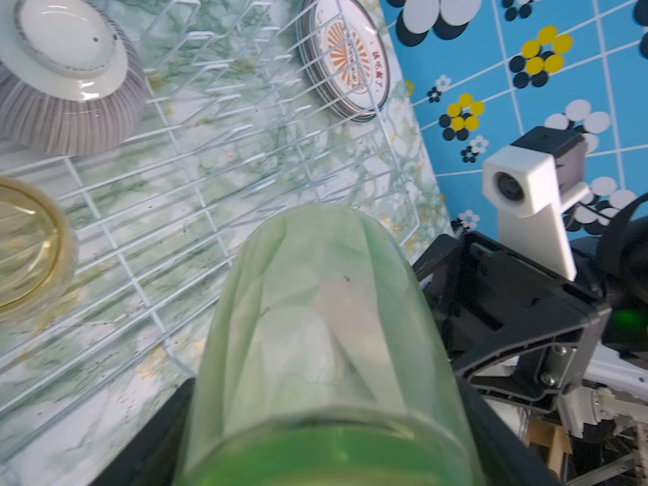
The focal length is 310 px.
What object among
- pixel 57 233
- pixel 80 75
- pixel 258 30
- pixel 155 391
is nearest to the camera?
pixel 57 233

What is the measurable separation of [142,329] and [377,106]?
16.88 inches

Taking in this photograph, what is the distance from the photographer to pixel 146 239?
287mm

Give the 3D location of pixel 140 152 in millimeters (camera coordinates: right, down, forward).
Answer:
(-171, -81, 287)

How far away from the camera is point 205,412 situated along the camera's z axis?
0.226 ft

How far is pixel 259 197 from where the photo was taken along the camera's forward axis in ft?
1.232

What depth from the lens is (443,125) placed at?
2.286ft

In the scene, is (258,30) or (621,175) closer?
(258,30)

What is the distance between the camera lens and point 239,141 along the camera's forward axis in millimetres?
362

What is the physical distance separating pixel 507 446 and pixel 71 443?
300 millimetres

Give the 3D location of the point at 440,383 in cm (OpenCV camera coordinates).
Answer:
(2.7, 3.0, 7.7)

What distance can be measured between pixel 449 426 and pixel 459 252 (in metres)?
0.182

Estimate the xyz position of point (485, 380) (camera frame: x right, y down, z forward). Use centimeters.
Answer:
(9.4, 7.4, 19.1)

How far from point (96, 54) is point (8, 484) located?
0.886 ft

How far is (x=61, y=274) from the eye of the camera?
15.9 cm

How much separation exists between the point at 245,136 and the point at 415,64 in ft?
1.639

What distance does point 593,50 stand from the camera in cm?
49.9

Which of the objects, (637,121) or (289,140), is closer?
(289,140)

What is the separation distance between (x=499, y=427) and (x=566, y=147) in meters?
0.154

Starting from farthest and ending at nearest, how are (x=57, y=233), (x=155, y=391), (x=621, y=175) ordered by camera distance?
(x=621, y=175), (x=155, y=391), (x=57, y=233)

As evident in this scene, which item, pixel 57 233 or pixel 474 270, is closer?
pixel 57 233

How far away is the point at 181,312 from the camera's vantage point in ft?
1.000

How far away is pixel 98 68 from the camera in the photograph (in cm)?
19.7
